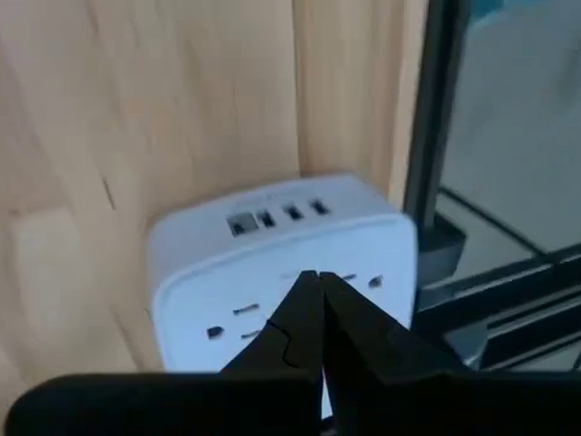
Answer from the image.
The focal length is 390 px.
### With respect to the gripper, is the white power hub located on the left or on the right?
left

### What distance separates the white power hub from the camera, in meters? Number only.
0.163

